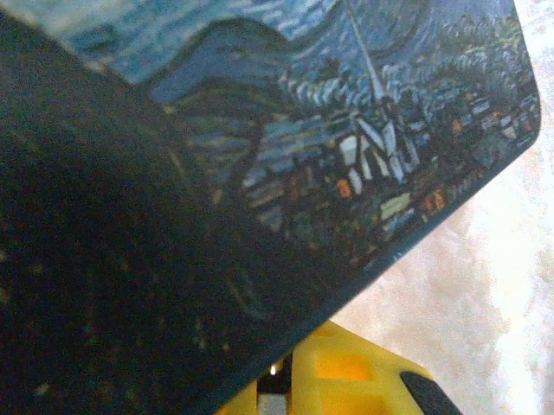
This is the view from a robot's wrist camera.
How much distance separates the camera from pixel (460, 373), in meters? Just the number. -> 0.190
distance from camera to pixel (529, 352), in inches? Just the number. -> 9.4
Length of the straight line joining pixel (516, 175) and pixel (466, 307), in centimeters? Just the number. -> 12.8
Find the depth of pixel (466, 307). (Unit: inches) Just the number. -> 7.9
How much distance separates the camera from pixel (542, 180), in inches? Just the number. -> 11.4
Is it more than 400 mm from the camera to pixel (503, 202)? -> no
